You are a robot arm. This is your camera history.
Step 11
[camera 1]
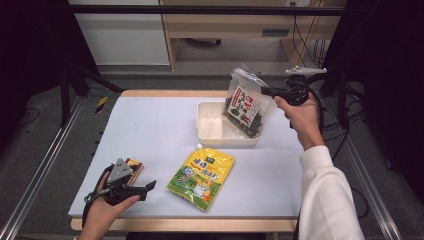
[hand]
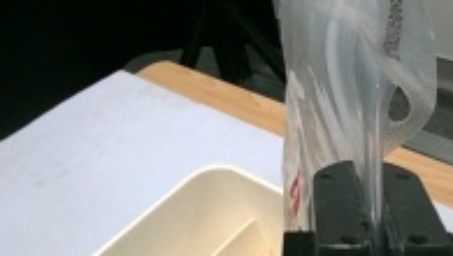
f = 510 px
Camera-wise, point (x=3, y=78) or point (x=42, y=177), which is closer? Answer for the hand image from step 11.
point (x=42, y=177)

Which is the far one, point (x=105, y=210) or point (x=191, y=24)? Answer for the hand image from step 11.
point (x=191, y=24)

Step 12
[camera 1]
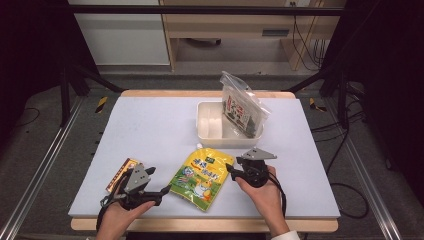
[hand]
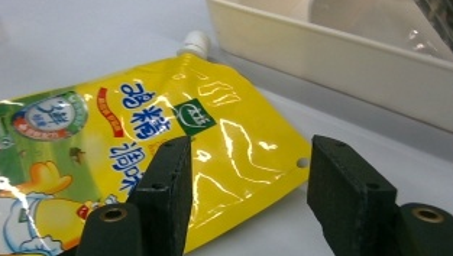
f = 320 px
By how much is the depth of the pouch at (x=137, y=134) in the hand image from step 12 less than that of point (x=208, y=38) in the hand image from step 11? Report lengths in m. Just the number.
1.49

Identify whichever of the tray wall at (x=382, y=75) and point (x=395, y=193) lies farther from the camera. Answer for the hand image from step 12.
tray wall at (x=382, y=75)

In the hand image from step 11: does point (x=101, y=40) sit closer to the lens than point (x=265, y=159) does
No.

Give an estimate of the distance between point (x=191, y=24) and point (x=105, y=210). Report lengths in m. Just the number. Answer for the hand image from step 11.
1.25

